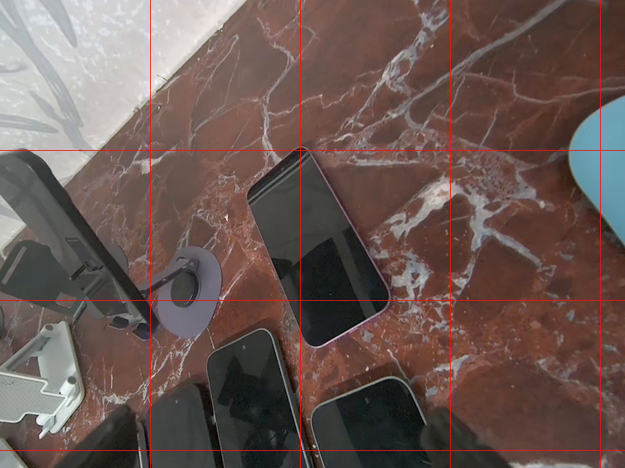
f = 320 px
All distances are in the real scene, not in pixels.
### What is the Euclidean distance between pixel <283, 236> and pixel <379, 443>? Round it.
0.15 m

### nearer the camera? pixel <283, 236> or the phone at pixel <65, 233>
the phone at pixel <65, 233>

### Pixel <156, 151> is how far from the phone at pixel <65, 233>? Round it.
0.22 m

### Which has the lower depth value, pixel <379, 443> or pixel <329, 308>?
pixel <379, 443>

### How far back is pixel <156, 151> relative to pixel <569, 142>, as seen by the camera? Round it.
0.18 m

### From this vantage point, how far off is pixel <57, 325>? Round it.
0.37 m

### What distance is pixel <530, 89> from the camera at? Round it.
0.23 m

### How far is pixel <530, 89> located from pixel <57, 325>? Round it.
0.53 m

